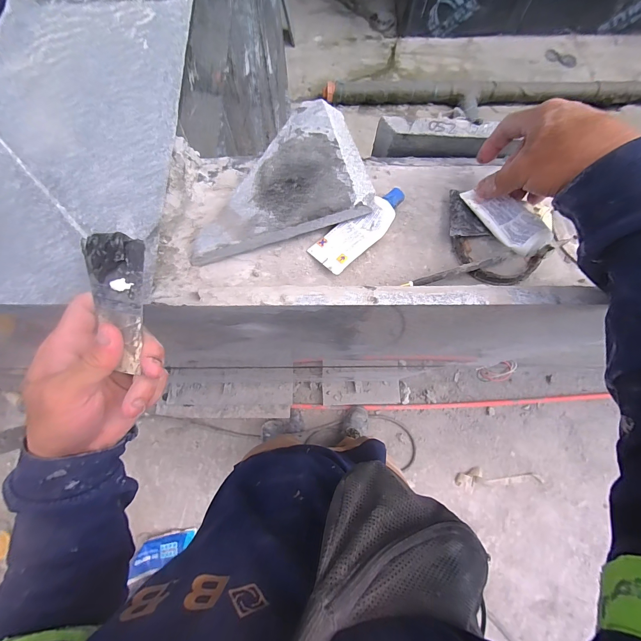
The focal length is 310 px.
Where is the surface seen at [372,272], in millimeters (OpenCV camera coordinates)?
(53, -50, 320)

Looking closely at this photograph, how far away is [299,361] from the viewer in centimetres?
137.3

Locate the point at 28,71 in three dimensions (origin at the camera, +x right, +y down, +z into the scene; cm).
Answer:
(-29.5, -25.1, 31.4)

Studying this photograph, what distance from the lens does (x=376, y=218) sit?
1.029ft

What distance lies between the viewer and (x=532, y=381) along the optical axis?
136.6 cm

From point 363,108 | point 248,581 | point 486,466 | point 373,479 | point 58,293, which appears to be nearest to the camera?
point 248,581

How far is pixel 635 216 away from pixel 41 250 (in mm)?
448

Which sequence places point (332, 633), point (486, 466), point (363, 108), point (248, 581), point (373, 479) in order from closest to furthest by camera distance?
point (332, 633) < point (248, 581) < point (373, 479) < point (486, 466) < point (363, 108)

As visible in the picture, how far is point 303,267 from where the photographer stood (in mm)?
319

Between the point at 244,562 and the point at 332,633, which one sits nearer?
the point at 332,633

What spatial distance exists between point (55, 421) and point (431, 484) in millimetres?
1374

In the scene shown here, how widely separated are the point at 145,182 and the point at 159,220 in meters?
0.041

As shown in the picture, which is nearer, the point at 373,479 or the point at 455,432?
the point at 373,479

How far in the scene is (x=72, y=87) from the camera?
31.0 centimetres

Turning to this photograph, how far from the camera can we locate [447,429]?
1341mm

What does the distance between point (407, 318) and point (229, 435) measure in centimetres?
95.4

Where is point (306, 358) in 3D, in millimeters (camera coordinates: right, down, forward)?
(-63, 166, 1376)

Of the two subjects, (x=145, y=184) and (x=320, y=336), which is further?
(x=320, y=336)

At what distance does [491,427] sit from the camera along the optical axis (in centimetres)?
133.9

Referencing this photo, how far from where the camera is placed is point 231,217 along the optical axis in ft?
1.006

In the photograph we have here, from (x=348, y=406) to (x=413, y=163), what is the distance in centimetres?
113.8

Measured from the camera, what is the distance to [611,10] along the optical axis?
64.35 inches

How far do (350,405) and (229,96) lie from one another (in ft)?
3.712
